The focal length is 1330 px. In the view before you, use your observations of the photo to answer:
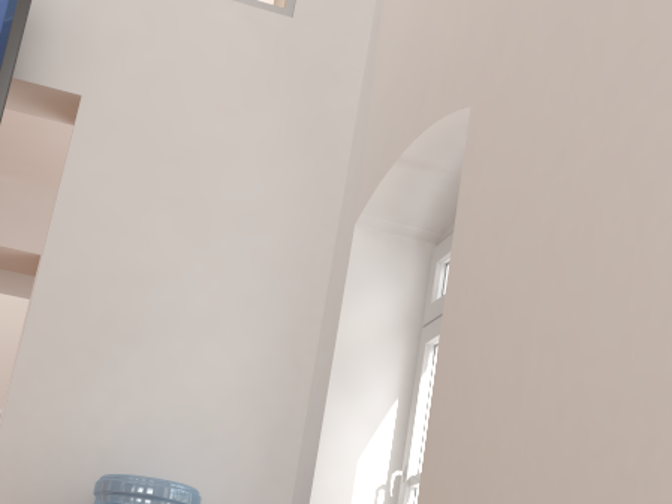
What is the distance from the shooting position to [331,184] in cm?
567

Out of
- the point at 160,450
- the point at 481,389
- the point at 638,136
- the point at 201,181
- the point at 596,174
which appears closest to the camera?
the point at 638,136

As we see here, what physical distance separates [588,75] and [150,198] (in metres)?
2.65

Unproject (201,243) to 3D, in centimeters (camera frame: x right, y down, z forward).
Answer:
(-54, -4, 545)

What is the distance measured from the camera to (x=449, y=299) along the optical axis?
3862 mm

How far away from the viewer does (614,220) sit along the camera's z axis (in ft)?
9.29

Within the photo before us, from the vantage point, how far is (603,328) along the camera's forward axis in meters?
2.76

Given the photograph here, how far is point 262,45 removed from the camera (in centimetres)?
576

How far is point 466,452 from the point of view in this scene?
342cm

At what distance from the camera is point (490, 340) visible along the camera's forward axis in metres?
3.44

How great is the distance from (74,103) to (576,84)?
2.88 meters

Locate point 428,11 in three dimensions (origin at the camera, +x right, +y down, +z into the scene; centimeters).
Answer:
(35, -90, 494)

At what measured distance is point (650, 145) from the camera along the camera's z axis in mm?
2737

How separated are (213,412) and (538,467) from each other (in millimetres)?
2528

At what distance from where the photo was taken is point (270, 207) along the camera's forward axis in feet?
18.3

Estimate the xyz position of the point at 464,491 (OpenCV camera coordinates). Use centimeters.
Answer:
(33, 61, 337)

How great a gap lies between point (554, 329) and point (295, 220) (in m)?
2.66

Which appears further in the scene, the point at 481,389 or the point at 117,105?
the point at 117,105

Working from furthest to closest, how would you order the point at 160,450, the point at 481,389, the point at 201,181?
the point at 201,181 → the point at 160,450 → the point at 481,389

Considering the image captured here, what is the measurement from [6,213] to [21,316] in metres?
3.97

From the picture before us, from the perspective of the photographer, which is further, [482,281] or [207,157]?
[207,157]

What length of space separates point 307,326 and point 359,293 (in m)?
0.34

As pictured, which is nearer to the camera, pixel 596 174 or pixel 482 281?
pixel 596 174
